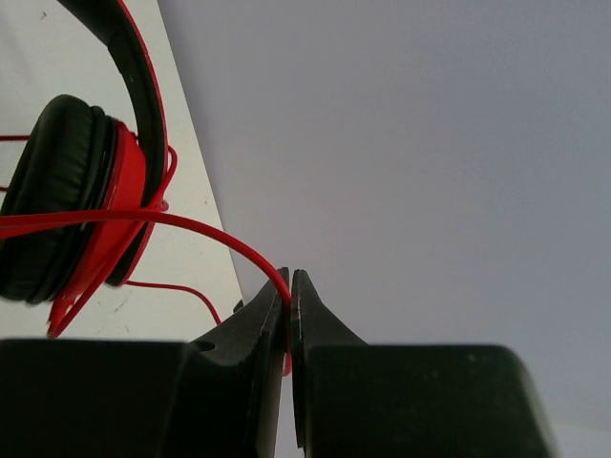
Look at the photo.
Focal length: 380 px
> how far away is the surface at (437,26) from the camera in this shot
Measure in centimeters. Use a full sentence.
The z-distance from the camera to the surface at (437,26) is 40.2 centimetres.
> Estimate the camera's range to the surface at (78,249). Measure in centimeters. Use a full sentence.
Seen from the camera, the surface at (78,249) lies at a depth of 14.5 centimetres.
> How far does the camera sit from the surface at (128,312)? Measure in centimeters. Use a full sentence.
Along the camera's viewing axis, the surface at (128,312) is 46.8 centimetres out.
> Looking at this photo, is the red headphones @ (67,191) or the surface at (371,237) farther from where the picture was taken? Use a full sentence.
Between the red headphones @ (67,191) and the surface at (371,237), the greater distance from the camera belongs to the surface at (371,237).
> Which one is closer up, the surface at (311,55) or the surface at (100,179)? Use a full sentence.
Between the surface at (311,55) and the surface at (100,179), the lens is nearest to the surface at (100,179).
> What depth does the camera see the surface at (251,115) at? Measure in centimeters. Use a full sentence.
From where the picture was taken, the surface at (251,115) is about 53.4 centimetres away.
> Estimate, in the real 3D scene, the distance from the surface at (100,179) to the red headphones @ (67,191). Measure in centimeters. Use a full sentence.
Going straight from the surface at (100,179) to the red headphones @ (67,191) covers 1.3 centimetres.
